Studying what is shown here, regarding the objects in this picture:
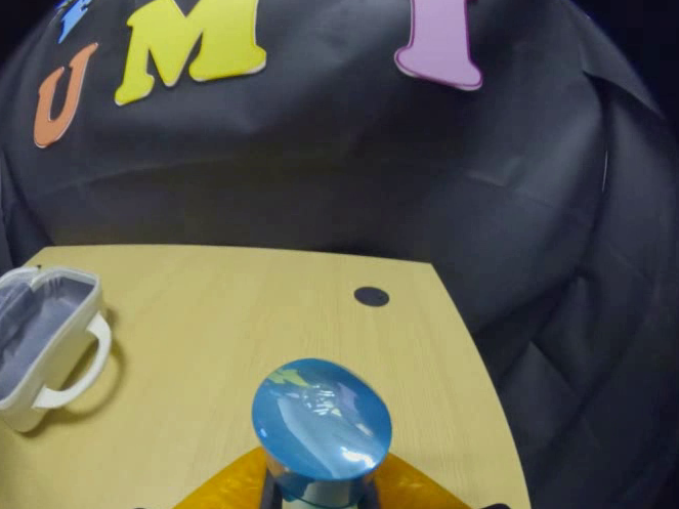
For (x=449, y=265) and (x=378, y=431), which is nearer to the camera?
(x=378, y=431)

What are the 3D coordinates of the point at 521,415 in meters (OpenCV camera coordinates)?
(0.637, 0.579, 0.825)

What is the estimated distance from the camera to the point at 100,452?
0.190 meters

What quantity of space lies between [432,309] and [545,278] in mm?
452

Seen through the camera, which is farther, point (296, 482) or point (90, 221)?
point (90, 221)

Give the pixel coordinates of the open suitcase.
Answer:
(29, 344)

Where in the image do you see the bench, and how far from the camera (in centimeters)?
(234,339), 39.6 centimeters

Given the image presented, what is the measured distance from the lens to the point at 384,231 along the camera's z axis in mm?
661

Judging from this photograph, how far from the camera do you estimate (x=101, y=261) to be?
0.558 m

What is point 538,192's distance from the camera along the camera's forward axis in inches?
24.68

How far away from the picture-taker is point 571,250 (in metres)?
0.705

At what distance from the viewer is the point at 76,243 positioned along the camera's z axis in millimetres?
641

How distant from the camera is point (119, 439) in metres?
0.213

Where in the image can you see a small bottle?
(322, 431)

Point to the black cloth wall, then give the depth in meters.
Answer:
(295, 165), 0.577 meters

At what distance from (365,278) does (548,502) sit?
1.089 metres

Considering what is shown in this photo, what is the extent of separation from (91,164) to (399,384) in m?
0.811

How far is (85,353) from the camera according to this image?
319 millimetres

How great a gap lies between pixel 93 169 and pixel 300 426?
0.805 m

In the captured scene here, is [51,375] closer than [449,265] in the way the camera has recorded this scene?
Yes

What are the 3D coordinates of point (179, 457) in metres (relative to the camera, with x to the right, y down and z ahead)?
(-0.151, 0.211, 0.216)
